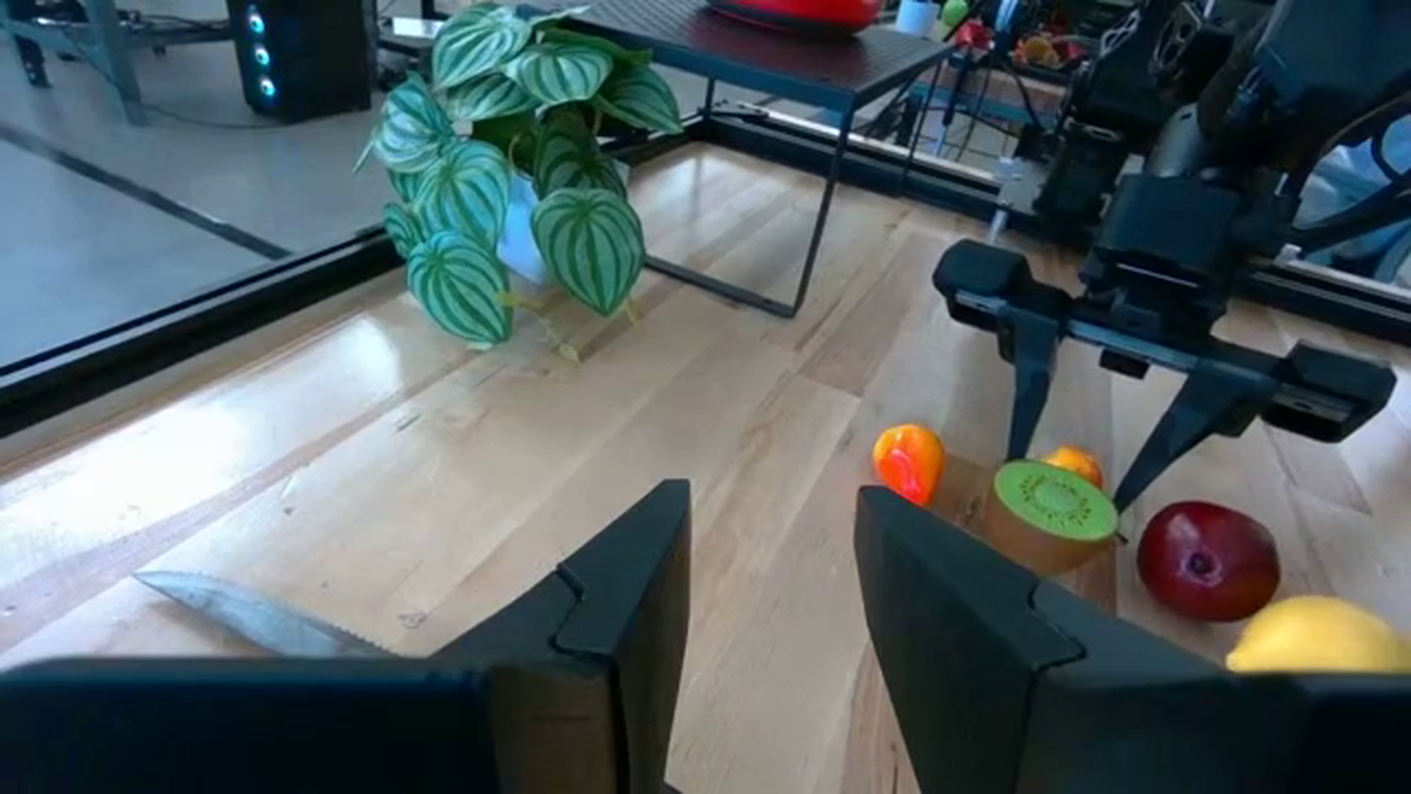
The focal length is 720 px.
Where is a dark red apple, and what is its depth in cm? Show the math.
Position in the image: (1207, 552)
Edges: (1191, 615), (1227, 508)
Size in the image = √((1227 − 1191)² + (615 − 508)²) = 113 px
True size ≈ 4.5 cm
Distance from the camera = focal length × true size ÷ size in the image = 720 × 4.5 ÷ 113 = 28.7 cm
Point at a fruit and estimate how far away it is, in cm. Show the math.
Position in the image: (909, 451)
Edges: (876, 445), (941, 475)
Size in the image = √((941 − 876)² + (475 − 445)²) = 72 px
True size ≈ 3.1 cm
Distance from the camera = focal length × true size ÷ size in the image = 720 × 3.1 ÷ 72 = 31.0 cm
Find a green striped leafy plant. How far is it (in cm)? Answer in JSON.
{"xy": [532, 78], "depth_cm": 35.7}
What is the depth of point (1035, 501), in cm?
28.8
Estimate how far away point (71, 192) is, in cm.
224.7
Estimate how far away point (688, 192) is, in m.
0.617
